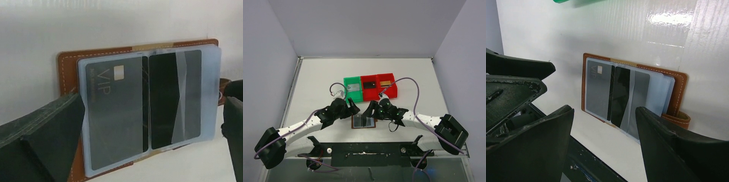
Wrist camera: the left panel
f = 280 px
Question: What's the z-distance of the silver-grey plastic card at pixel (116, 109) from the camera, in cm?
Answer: Along the camera's viewing axis, the silver-grey plastic card at pixel (116, 109) is 22.1cm out.

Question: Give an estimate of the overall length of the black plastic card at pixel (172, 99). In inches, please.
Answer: In the real world, the longest dimension of the black plastic card at pixel (172, 99) is about 3.4in.

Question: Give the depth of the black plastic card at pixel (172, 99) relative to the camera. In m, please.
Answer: The distance from the camera to the black plastic card at pixel (172, 99) is 0.250m.

